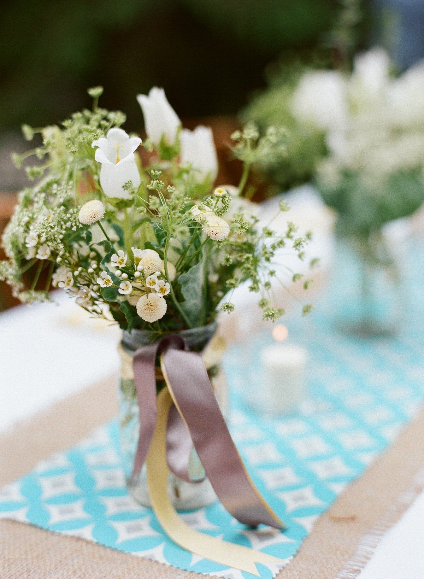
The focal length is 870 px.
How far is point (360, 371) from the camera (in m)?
0.900
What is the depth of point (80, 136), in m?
0.577
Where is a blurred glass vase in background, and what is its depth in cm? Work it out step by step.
Position in the image: (366, 286)
Edges: (360, 234), (372, 336)
Size in the image = √((372 − 360)² + (336 − 234)²) = 103 px
Real size ≈ 11.7 cm
Distance from the camera = focal length × real size ÷ size in the image = 870 × 11.7 ÷ 103 = 98.8 cm
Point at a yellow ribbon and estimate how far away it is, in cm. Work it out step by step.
Position in the image: (172, 517)
Edges: (158, 395), (253, 574)
Size in the image = √((253 − 158)² + (574 − 395)²) = 203 px
Real size ≈ 14.4 cm
Distance from the camera = focal length × real size ÷ size in the image = 870 × 14.4 ÷ 203 = 61.7 cm
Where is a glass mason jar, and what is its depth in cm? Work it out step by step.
Position in the image: (133, 419)
Edges: (174, 506), (178, 332)
Size in the image = √((178 − 174)² + (506 − 332)²) = 174 px
Real size ≈ 13.0 cm
Distance from the camera = focal length × real size ÷ size in the image = 870 × 13.0 ÷ 174 = 65.0 cm
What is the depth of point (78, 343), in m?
0.900
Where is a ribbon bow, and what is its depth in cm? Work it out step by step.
Position in the image: (210, 442)
Edges: (152, 344), (241, 568)
Size in the image = √((241 − 152)² + (568 − 344)²) = 241 px
Real size ≈ 16.7 cm
Distance from the camera = focal length × real size ÷ size in the image = 870 × 16.7 ÷ 241 = 60.3 cm
